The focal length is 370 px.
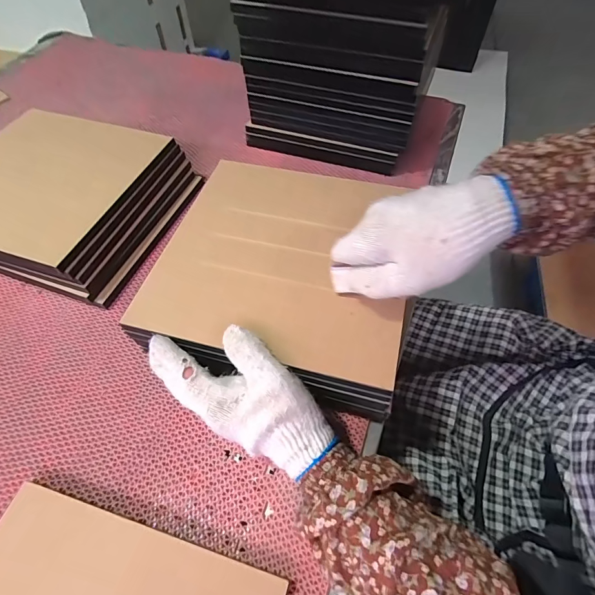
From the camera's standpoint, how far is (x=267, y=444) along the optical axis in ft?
0.972

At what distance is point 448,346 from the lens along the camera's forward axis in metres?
0.505

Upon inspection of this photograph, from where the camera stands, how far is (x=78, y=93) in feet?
2.227

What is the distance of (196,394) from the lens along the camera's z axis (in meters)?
0.304

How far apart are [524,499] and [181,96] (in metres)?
0.787

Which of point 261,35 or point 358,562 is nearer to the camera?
point 358,562

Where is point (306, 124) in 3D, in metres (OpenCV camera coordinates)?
(0.013, -0.253, 0.541)

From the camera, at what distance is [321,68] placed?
0.474 m

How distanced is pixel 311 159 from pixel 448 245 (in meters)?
0.377

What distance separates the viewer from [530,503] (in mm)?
371

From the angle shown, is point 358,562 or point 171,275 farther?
point 171,275

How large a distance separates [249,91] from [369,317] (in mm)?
399

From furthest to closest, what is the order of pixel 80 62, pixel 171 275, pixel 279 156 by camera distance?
pixel 80 62
pixel 279 156
pixel 171 275

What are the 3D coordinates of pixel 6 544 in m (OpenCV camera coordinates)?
(-0.232, 0.197, 0.295)

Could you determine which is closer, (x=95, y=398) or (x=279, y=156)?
(x=95, y=398)

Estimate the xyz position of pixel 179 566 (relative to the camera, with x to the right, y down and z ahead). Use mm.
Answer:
(-92, 210, 288)

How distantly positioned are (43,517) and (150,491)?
0.083m

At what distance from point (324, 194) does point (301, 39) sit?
209 millimetres

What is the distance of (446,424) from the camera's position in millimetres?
410

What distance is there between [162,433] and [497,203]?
0.349 m

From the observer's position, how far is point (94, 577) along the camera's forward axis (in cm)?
28.7

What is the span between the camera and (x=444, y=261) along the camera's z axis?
265 mm

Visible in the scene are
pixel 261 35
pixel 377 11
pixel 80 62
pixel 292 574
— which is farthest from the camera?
pixel 80 62
